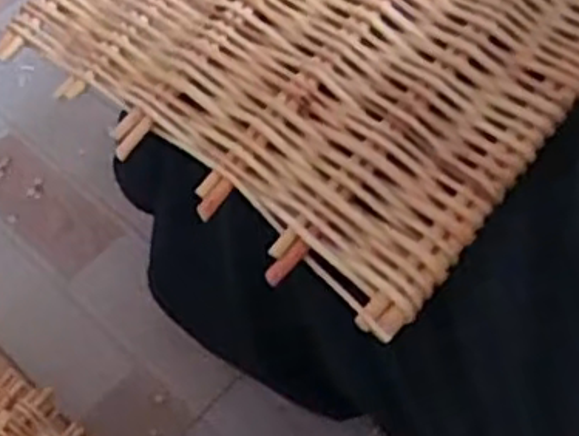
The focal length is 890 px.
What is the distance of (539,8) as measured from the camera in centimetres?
47.1

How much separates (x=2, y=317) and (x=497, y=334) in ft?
1.99

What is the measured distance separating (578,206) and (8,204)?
2.249 ft

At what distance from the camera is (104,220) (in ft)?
3.13

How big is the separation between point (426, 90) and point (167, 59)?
139 millimetres

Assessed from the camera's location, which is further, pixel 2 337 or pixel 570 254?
pixel 2 337

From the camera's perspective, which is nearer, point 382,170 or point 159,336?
point 382,170

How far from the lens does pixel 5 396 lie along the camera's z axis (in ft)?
2.59

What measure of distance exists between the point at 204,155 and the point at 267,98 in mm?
45

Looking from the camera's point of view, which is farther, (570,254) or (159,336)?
(159,336)

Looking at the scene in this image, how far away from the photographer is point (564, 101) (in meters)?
0.45

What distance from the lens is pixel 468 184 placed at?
1.451 ft

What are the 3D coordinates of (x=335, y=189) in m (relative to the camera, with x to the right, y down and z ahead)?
(0.022, -0.015, 0.450)

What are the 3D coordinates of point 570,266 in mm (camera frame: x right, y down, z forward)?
(124, 20, 423)

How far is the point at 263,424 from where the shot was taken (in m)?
0.84

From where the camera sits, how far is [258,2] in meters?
0.49

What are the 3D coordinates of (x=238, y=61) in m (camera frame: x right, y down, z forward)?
(-0.028, -0.085, 0.480)

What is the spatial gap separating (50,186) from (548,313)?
0.68 metres

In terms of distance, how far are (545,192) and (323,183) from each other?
0.10m

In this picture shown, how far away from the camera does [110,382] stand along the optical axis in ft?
2.78

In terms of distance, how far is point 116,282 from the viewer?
91.9 centimetres
